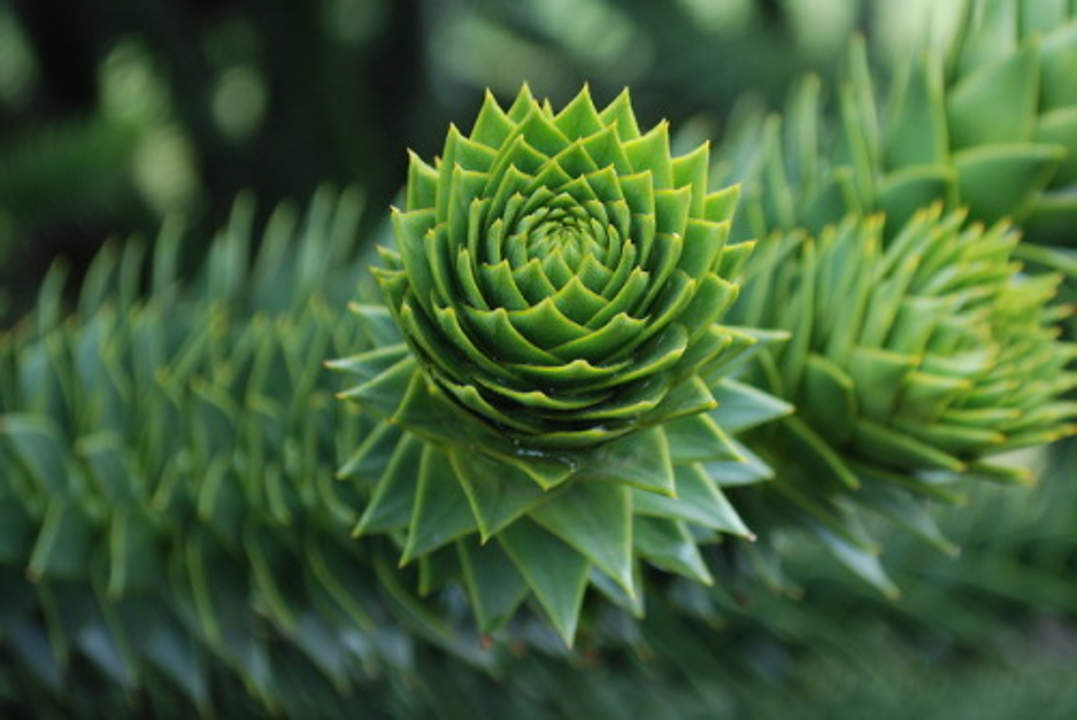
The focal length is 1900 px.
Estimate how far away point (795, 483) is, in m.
0.46
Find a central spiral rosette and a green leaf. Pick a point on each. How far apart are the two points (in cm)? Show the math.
Central spiral rosette: at (554, 365), depth ≈ 37.5 cm
Green leaf: at (550, 574), depth ≈ 40.3 cm
Gap in the image plane ≈ 4.4 cm
Depth gap = 40.3 − 37.5 = 2.8 cm
Straight-line distance = √(gap in the image plane² + depth gap²) = √(4.4² + 2.8²) = 5.2 cm
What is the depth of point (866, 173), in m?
0.48
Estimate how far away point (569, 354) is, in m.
0.37
